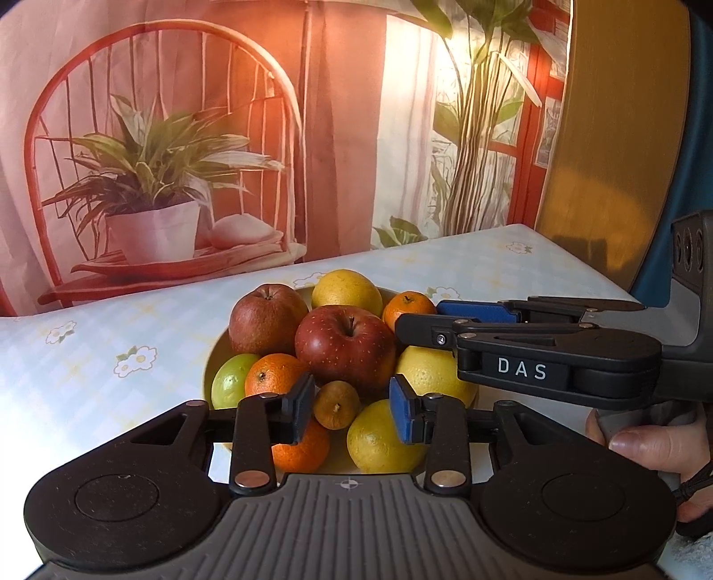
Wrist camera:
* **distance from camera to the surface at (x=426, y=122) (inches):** 17.4
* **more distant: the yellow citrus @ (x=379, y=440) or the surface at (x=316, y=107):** surface at (x=316, y=107)
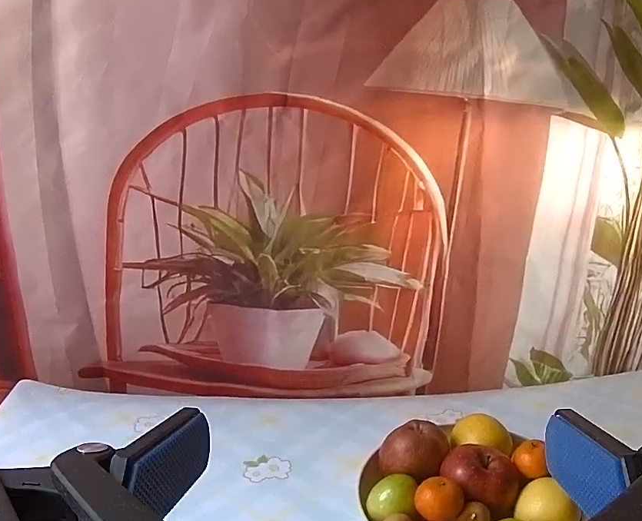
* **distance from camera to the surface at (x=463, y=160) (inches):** 25.1
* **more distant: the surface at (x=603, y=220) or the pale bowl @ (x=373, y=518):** surface at (x=603, y=220)
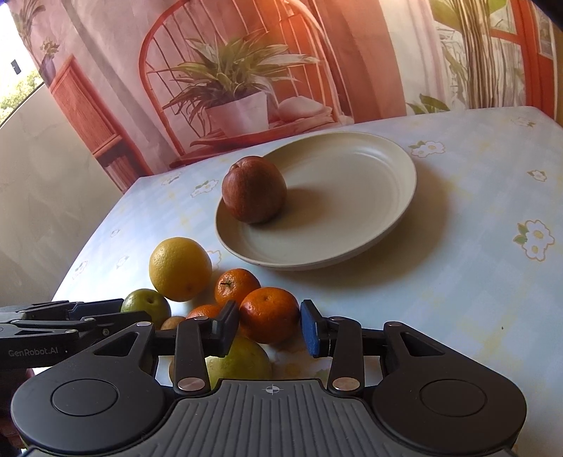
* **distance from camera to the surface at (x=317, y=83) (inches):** 16.0
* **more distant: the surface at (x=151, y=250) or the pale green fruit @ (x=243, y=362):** surface at (x=151, y=250)
